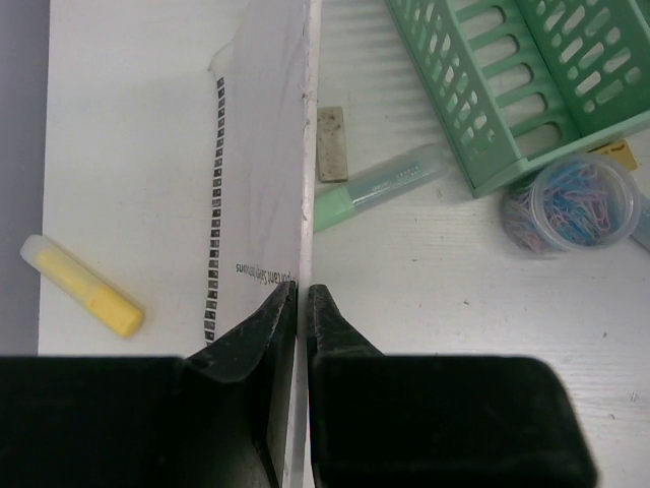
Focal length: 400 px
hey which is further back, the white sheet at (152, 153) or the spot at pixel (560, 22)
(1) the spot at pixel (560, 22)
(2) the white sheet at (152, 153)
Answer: 2
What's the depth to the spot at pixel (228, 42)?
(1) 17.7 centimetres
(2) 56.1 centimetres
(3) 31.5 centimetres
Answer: 3
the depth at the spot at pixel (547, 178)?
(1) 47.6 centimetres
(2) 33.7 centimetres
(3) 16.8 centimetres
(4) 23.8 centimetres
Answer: 4
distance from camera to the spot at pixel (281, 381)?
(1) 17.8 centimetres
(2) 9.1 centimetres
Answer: 2
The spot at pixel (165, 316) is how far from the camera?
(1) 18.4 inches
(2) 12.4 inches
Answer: 2
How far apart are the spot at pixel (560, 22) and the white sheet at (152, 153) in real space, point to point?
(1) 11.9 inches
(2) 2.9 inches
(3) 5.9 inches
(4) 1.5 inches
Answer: 1
